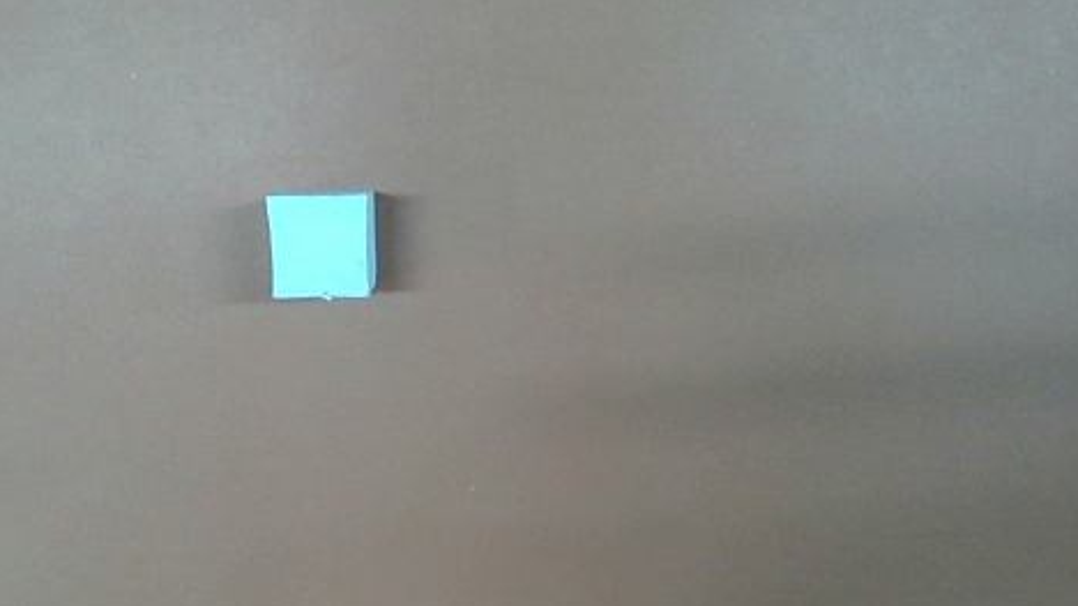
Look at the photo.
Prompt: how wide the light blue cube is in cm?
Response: 5.9 centimeters

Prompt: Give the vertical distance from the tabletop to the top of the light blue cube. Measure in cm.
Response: Its top is 5.9 centimeters up.

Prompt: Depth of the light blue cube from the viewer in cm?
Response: Somewhere near 52.0 centimeters.

